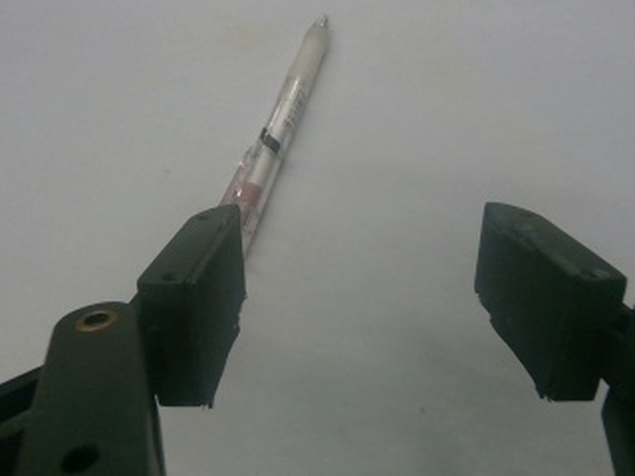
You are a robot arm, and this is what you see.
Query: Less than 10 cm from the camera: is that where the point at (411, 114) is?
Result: no
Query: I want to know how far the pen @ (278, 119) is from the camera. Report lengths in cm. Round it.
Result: 17
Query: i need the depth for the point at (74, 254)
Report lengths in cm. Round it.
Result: 16
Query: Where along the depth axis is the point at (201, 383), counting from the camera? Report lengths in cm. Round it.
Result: 7
